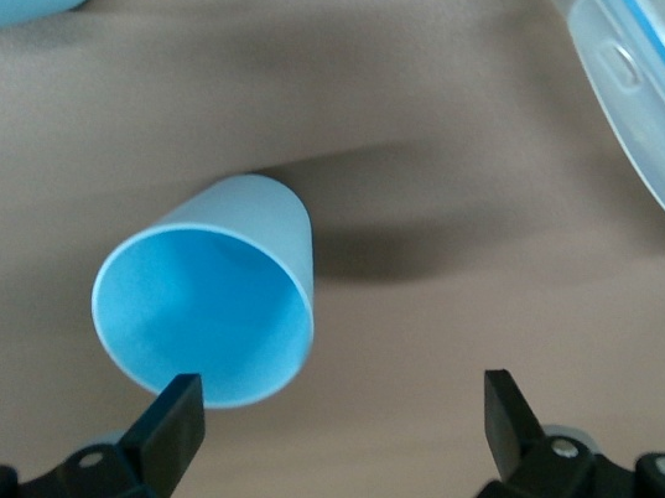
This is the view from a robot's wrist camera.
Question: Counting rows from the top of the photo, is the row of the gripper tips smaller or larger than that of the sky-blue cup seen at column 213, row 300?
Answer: larger

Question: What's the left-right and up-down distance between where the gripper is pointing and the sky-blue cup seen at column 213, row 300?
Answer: 0.064 m to the left, then 0.008 m up

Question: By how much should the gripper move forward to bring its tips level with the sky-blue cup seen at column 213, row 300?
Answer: about 0.060 m

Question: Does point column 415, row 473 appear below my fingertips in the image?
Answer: yes

